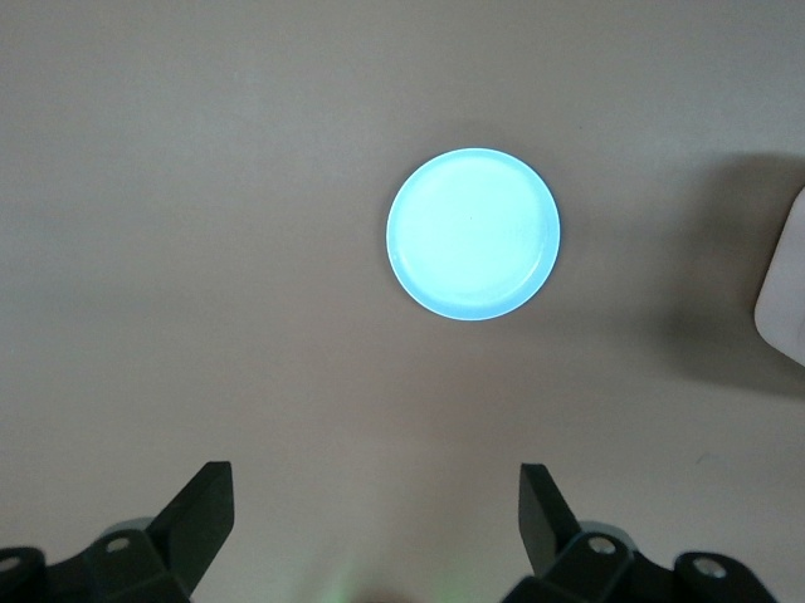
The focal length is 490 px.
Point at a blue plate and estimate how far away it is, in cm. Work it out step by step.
Pixel: (473, 219)
Edge pixels: (386, 234), (559, 234)
Size in the image = 559 - 386 = 173 px
Actual size ≈ 18.5 cm
Depth = focal length · actual size / size in the image = 490 · 18.5 / 173 = 52.4 cm
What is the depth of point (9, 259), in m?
0.599
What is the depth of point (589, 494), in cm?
61.4
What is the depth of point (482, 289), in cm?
55.1
